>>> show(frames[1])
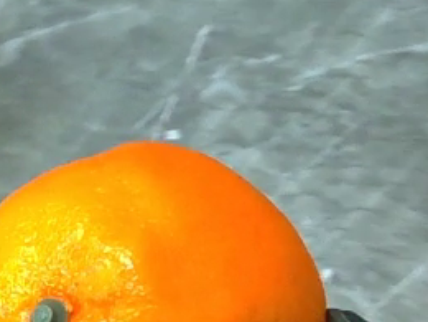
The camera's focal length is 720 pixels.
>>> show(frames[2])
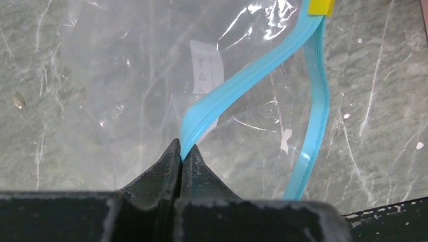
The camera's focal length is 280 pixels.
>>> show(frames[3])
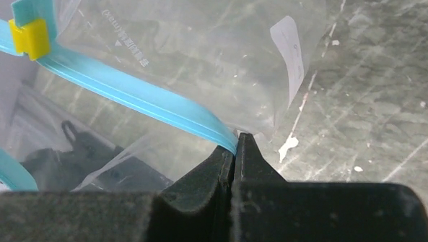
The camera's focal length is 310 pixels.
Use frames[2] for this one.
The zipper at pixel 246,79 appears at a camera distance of 12.8 centimetres.
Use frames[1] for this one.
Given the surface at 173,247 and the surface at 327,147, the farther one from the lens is the surface at 327,147.
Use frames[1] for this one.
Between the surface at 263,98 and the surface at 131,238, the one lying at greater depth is the surface at 263,98.
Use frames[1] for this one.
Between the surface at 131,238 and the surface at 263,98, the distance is 27.0 centimetres.
